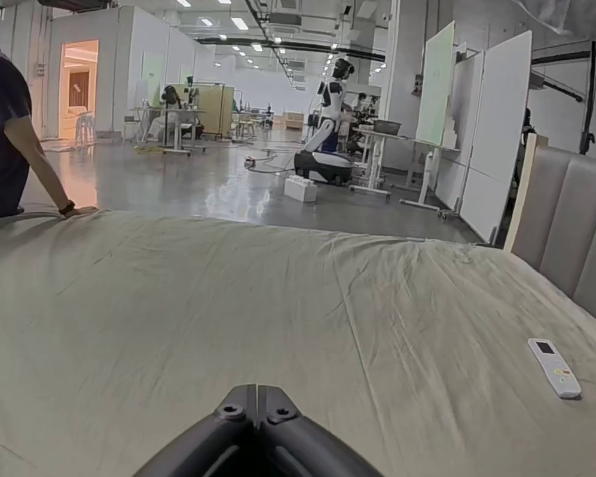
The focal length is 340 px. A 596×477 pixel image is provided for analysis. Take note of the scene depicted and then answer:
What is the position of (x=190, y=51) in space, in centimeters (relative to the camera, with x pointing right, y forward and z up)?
(-198.6, 572.4, 366.0)

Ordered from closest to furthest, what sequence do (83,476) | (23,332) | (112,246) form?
1. (83,476)
2. (23,332)
3. (112,246)

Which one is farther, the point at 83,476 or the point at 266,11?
the point at 266,11

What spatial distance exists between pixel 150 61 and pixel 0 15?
12.057 ft

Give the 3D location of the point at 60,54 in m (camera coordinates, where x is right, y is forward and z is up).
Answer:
(-4.639, 5.002, 3.777)

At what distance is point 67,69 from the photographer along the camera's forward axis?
5.184 metres

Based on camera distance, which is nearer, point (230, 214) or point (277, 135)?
point (230, 214)

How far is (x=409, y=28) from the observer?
4637 millimetres

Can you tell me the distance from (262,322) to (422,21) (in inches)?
232.02

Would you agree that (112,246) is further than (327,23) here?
No

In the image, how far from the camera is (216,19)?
5.627 meters

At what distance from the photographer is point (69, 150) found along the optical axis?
4810 millimetres

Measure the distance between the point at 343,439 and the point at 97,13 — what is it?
24.773 feet

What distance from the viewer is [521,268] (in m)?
0.839

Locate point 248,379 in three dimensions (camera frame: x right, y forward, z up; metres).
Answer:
(-0.057, 0.383, -0.170)

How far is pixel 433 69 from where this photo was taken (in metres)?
3.745

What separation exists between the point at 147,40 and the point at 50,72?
2.168m

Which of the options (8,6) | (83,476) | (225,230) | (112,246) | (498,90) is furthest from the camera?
(8,6)

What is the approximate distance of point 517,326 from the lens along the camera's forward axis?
559 mm

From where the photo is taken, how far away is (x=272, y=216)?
107.94 inches

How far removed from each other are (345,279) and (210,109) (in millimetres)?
5850

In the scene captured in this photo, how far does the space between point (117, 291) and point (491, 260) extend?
93.7cm

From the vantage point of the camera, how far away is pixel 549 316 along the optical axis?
60.2 cm
